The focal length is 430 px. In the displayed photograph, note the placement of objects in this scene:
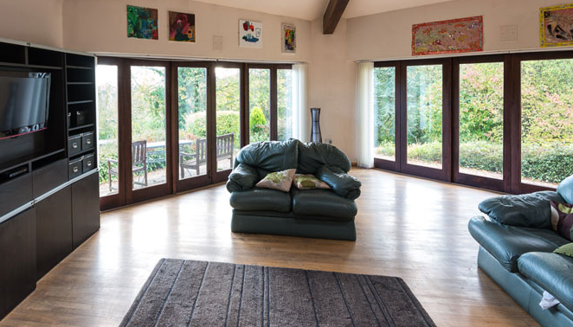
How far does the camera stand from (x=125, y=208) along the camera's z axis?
588 centimetres

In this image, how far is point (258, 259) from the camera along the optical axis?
4.10 metres

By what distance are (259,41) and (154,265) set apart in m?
4.60

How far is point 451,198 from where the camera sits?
6.47 m

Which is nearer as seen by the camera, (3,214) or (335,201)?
(3,214)

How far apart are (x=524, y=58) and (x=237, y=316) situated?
585cm

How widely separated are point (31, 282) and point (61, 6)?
10.9 feet

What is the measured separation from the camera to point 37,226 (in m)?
3.70

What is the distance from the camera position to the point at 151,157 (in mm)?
6429

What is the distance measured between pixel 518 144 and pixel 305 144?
3.50 metres

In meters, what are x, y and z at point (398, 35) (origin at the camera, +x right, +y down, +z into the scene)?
(2.01, -2.29, 7.71)

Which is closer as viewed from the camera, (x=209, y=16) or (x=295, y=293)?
(x=295, y=293)

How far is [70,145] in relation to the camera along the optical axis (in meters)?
4.40

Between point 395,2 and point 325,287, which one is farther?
point 395,2

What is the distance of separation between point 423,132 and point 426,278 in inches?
184

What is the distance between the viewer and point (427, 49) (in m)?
7.35

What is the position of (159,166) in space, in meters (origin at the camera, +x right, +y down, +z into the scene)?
(-1.94, 0.05, 6.55)

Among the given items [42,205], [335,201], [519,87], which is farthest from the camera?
[519,87]

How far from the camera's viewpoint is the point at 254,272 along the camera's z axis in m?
3.78

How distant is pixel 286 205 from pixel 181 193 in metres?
2.72

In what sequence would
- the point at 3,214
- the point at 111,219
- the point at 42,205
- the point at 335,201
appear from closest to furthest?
the point at 3,214
the point at 42,205
the point at 335,201
the point at 111,219

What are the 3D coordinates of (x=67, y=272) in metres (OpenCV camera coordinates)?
(-1.95, 0.97, 3.82)

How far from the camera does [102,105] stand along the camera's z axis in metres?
5.68
